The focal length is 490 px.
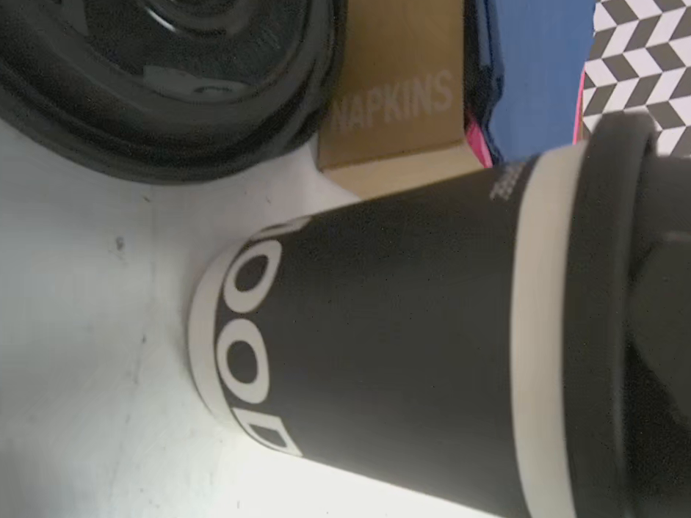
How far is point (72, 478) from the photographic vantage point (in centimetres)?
11.1

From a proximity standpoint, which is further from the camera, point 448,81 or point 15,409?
point 448,81

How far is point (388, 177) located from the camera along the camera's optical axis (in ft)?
0.65

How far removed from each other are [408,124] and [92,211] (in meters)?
0.10

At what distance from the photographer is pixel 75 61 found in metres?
0.11

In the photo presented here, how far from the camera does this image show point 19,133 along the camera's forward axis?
0.11 metres

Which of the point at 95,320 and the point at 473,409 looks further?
the point at 95,320

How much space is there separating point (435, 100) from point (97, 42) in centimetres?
10.4

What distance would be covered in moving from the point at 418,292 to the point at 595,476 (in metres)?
0.04

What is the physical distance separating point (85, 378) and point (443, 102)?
132 mm

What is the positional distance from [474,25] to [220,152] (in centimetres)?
9.7

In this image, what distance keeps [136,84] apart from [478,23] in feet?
0.36

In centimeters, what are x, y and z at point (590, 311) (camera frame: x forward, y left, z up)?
(7.8, -4.2, -0.8)

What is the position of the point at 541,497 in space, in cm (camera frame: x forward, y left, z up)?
(8.6, -3.8, -4.3)

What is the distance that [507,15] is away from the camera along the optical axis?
0.20m

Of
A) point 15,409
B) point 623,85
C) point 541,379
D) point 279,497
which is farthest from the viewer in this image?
point 623,85

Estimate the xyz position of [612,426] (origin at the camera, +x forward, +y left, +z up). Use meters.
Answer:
(0.075, -0.045, -0.026)

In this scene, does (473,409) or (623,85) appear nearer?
(473,409)

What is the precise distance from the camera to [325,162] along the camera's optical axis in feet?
0.64

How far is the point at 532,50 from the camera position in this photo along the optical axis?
23.5 cm

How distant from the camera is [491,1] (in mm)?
172

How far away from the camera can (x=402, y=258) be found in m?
0.10

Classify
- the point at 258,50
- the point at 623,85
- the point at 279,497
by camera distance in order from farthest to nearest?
the point at 623,85 > the point at 279,497 > the point at 258,50
